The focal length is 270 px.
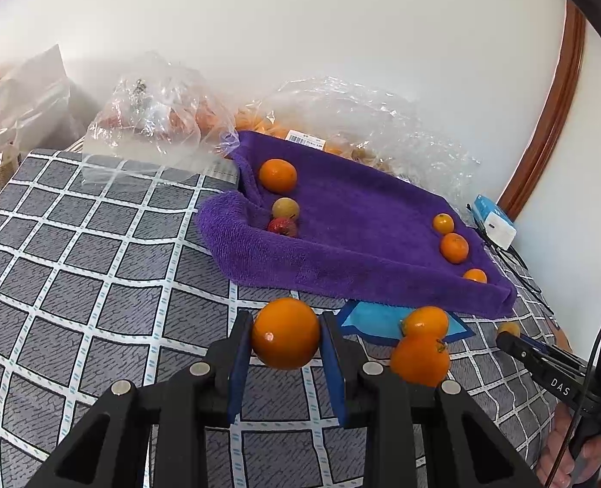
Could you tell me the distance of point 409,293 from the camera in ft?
0.664

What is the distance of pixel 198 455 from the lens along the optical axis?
0.140ft

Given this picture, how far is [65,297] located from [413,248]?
0.327 metres

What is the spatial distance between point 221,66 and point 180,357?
0.456 metres

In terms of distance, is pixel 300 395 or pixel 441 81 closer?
pixel 300 395

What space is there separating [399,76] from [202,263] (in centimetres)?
49.1

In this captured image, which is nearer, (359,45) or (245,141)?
(245,141)

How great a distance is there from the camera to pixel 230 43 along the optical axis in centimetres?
34.9

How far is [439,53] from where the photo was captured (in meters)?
0.380

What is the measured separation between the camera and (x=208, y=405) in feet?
0.204

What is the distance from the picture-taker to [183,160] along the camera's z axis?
244 millimetres

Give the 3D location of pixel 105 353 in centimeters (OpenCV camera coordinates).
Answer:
(-10.0, 5.6, 10.0)

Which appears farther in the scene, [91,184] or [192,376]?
[91,184]

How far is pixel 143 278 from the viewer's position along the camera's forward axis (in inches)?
5.69

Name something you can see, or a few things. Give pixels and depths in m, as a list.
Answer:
- purple towel tray (358, 271): 0.182 m
- yellowish fruit (286, 208): 0.220 m

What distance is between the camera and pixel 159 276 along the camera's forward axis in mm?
149

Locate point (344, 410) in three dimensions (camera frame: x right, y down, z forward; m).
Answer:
(0.014, 0.048, 0.066)

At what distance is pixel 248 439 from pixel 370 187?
0.340 meters
